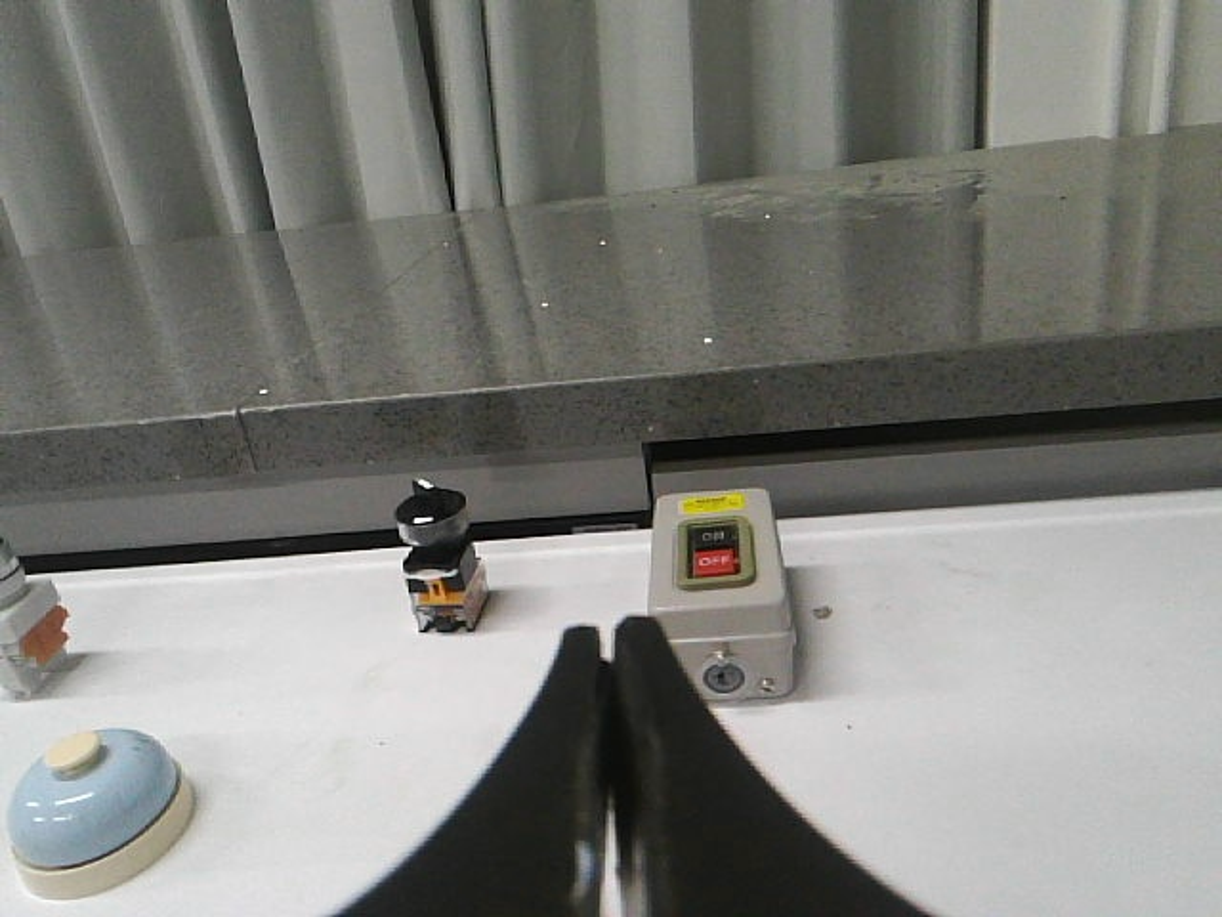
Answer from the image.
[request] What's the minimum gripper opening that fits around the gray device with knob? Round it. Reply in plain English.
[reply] A grasp on the gray device with knob requires a jaw opening of about 0.06m.
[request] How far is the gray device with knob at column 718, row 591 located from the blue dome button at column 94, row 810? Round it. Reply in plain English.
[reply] A straight line from the gray device with knob at column 718, row 591 to the blue dome button at column 94, row 810 would be 0.25m long.
